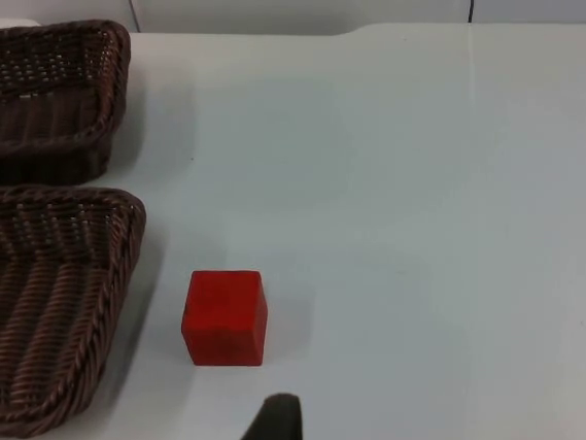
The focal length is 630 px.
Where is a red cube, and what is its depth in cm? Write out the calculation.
Position in the image: (225, 316)
Opposite edges: (225, 271), (225, 365)
Size in the image = 365 − 271 = 94 px
Real size ≈ 6.6 cm
Depth = focal length × real size / size in the image = 630 × 6.6 / 94 = 44.2 cm
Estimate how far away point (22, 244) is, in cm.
49.5
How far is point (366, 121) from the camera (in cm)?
61.6
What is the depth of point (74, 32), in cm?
61.7
